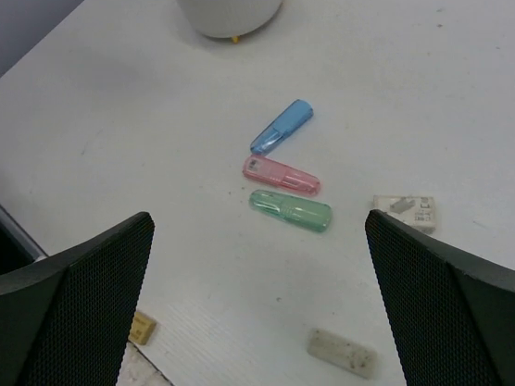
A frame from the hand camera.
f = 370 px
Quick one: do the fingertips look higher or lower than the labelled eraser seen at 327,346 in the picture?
higher
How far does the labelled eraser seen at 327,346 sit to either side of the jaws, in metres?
right 0.056
